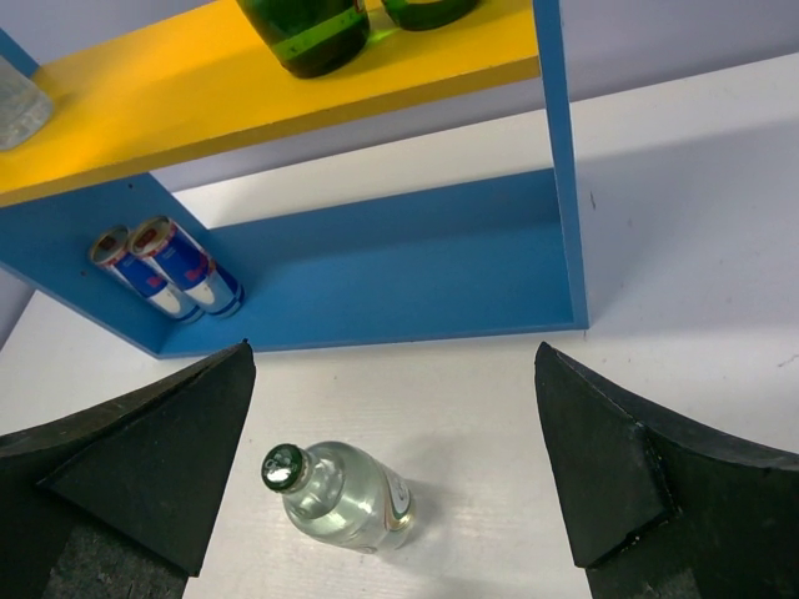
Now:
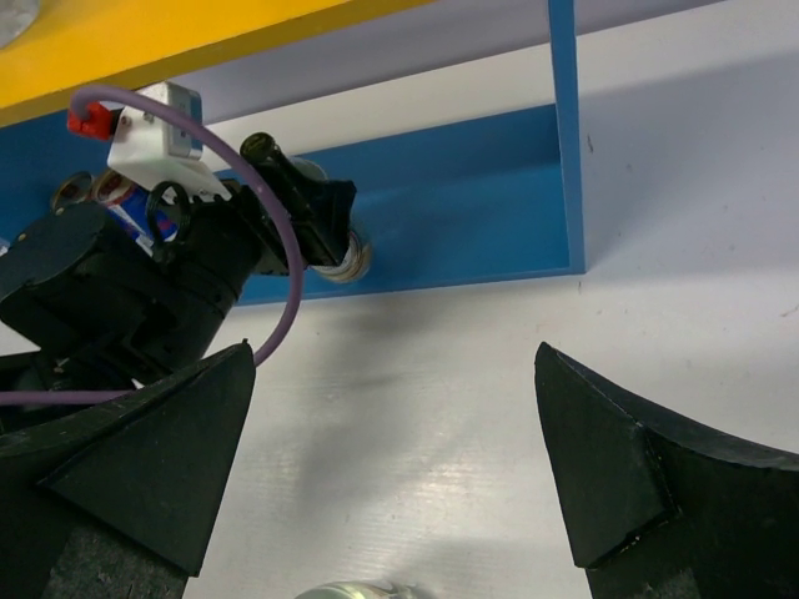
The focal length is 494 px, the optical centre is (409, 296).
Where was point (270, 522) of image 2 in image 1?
[286, 565]
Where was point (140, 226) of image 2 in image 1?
[169, 276]
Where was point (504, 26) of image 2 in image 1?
[507, 96]
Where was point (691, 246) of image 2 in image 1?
[685, 299]
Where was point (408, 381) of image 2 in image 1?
[421, 426]
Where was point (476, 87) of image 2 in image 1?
[481, 150]
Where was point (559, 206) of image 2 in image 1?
[561, 261]
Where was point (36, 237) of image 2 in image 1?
moved
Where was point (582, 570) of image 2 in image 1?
on the gripper
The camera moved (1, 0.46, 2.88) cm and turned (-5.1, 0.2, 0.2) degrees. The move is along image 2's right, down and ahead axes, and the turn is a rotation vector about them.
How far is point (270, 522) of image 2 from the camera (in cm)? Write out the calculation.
Same point in image 1: (286, 565)
Lens distortion: small
Corrected for the turn = (286, 565) rotated by (5.1, -0.2, -0.2) degrees = (290, 511)
Shift in x = 290 - 270 = 20 px
Pixels from centre = 290 - 409 = -119 px
Depth = (focal length · move right - pixels from centre · move ahead) / shift = (494 · 1 - (-119) · 2.88) / 20 = (494 - (-342.72)) / 20 = 836.72 / 20 = 41.8 cm
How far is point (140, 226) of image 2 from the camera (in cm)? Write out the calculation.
Same point in image 1: (169, 276)
Lens distortion: small
Corrected for the turn = (169, 276) rotated by (5.1, -0.2, -0.2) degrees = (165, 232)
Shift in x = 165 - 140 = 25 px
Pixels from centre = 165 - 409 = -244 px
Depth = (focal length · move right - pixels from centre · move ahead) / shift = (494 · 1 - (-244) · 2.88) / 25 = (494 - (-702.72)) / 25 = 1196.72 / 25 = 47.9 cm
